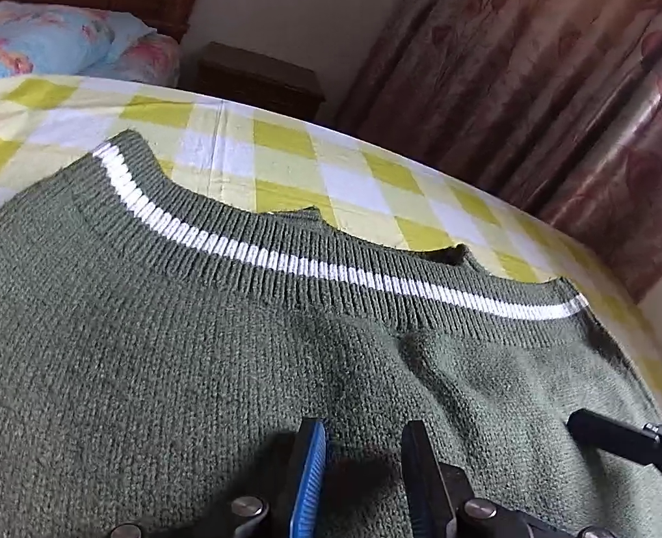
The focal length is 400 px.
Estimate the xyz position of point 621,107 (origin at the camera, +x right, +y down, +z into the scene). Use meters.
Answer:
(0.447, -0.278, 0.475)

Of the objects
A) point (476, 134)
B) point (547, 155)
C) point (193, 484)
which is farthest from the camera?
point (476, 134)

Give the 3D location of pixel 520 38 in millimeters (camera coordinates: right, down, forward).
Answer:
(407, -540, 723)

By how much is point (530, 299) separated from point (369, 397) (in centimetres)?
17.5

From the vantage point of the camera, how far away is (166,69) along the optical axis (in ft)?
3.378

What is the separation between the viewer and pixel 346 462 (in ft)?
0.374

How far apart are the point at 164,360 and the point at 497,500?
127mm

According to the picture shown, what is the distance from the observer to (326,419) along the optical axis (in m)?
0.124

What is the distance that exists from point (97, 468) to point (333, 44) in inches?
66.41

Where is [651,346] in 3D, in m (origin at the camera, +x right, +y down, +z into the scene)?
(0.447, 0.093, 0.419)

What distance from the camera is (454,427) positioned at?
0.137m

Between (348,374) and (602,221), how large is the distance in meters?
0.671

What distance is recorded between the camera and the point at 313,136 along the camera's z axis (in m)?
0.363

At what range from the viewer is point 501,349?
20.1 cm

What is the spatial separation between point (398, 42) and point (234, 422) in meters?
1.423

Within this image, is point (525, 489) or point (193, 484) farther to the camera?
point (525, 489)

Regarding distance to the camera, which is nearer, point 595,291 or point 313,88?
point 595,291

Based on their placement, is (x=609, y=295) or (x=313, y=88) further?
(x=313, y=88)

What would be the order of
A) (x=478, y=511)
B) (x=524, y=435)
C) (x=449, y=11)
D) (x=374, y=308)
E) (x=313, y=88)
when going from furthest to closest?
(x=313, y=88) → (x=449, y=11) → (x=374, y=308) → (x=524, y=435) → (x=478, y=511)

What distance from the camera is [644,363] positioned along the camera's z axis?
354 mm

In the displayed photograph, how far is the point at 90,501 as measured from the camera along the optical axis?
0.075 metres

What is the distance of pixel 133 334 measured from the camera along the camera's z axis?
0.120 metres

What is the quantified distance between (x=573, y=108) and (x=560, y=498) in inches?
25.70
